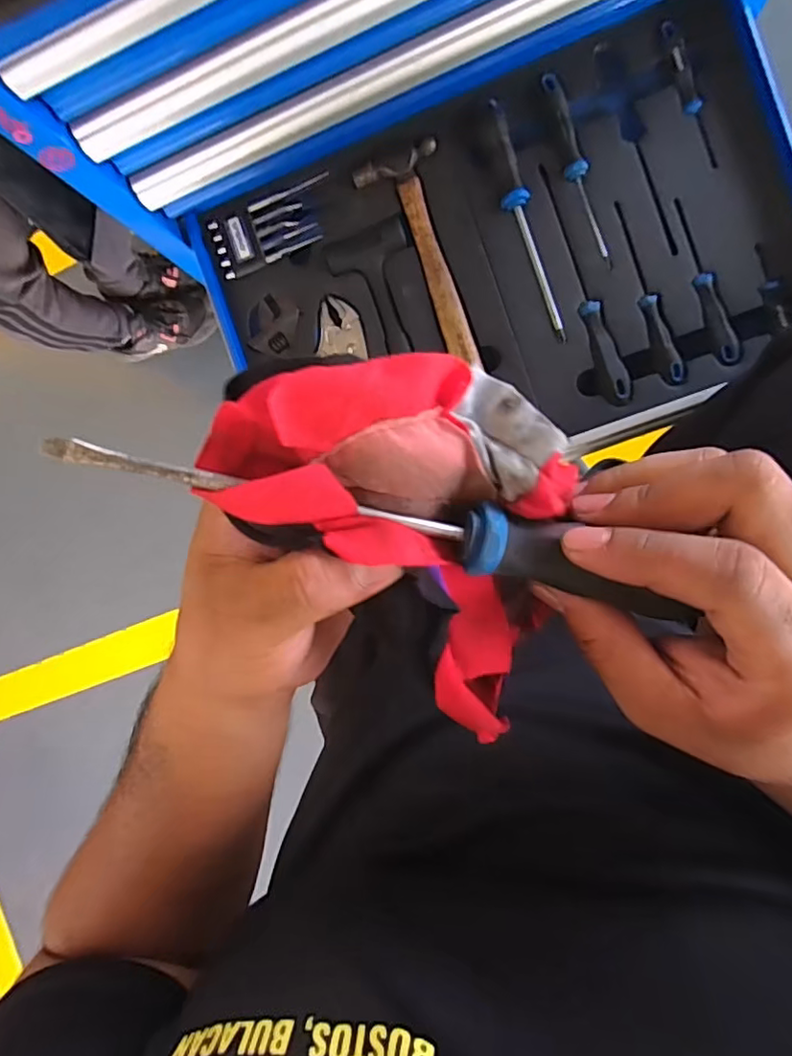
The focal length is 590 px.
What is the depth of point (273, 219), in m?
0.651
